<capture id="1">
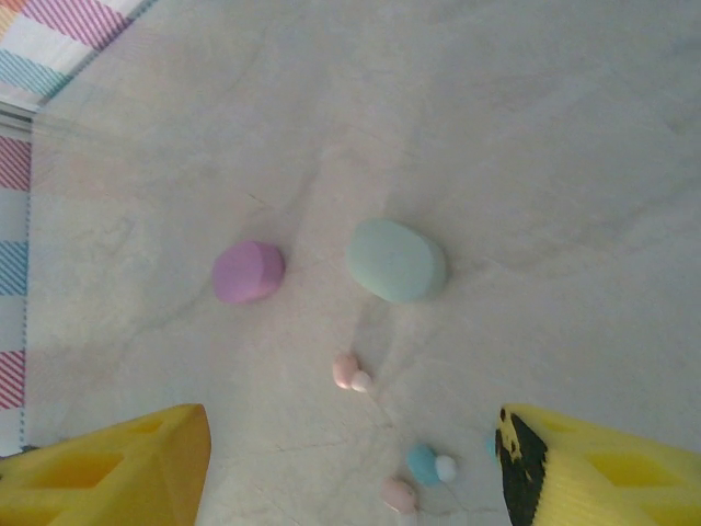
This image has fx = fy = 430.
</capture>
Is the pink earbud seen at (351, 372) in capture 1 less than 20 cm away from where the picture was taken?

no

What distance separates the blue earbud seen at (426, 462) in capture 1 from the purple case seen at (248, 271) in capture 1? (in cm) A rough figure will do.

17 cm

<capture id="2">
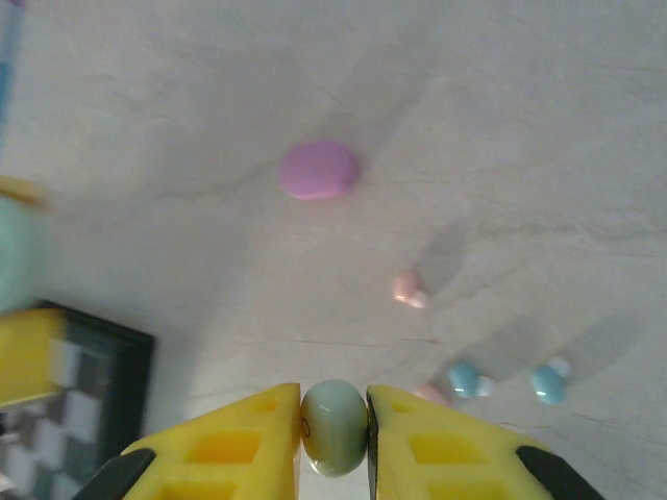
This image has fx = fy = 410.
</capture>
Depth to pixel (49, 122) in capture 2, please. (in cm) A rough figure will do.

51 cm

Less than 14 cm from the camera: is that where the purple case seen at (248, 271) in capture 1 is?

no

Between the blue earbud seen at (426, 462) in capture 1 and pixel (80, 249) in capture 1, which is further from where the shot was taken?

pixel (80, 249) in capture 1

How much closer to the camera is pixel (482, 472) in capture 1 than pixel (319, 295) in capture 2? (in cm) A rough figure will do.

10 cm

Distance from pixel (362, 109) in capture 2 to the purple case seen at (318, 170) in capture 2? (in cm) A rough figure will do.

6 cm

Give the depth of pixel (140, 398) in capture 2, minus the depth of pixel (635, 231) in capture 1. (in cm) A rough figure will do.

20 cm

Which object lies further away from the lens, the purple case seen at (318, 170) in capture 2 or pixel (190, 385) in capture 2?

pixel (190, 385) in capture 2

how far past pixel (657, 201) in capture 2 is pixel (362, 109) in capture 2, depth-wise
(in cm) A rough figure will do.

9 cm

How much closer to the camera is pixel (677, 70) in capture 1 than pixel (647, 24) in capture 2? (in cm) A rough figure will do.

5 cm

